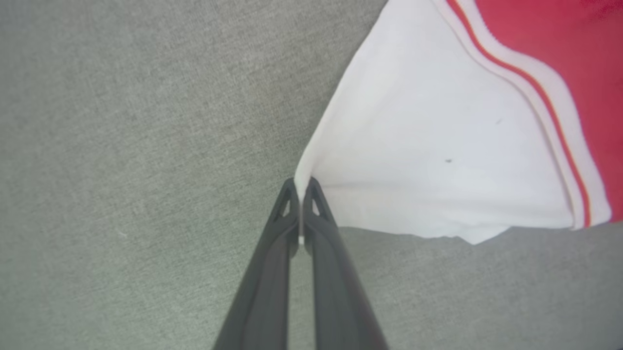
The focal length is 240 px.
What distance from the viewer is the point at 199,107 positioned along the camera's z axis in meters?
0.130

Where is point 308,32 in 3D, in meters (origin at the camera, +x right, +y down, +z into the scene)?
(-0.001, -0.071, 0.123)

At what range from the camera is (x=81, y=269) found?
0.145m

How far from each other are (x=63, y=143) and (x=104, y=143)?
0.030 metres

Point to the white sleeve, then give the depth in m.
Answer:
[438,161], 0.126 m

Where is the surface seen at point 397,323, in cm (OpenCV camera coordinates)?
(5.3, 9.4, 14.1)

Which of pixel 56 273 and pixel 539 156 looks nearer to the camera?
pixel 539 156

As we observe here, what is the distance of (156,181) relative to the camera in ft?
0.442

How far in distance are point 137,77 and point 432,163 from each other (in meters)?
0.169

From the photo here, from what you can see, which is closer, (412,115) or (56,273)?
(412,115)

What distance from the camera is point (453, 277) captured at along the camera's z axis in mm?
135

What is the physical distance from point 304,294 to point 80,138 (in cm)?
16.1

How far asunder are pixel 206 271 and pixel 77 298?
9.5cm

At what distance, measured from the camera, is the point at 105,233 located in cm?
14.0

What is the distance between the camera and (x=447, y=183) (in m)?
0.126

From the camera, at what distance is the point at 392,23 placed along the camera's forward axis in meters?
0.121

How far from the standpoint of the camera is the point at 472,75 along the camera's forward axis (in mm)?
123
